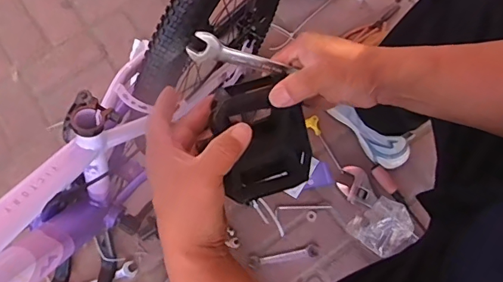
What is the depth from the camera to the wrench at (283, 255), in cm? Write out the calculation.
Opposite edges: (248, 263), (317, 248)
Actual size across the line of sight ≈ 15.0 cm
Size in pixels = sqrt((317 - 248)^2 + (263 - 248)^2) = 71 px
Focal length ≈ 450 px
Depth = focal length * actual size / size in pixels = 450 * 15.0 / 71 = 95.1 cm
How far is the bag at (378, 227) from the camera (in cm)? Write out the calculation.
Opposite edges: (360, 242), (406, 207)
Actual size across the line of sight ≈ 11.6 cm
Size in pixels = sqrt((406 - 360)^2 + (242 - 207)^2) = 58 px
Depth = focal length * actual size / size in pixels = 450 * 11.6 / 58 = 90.0 cm
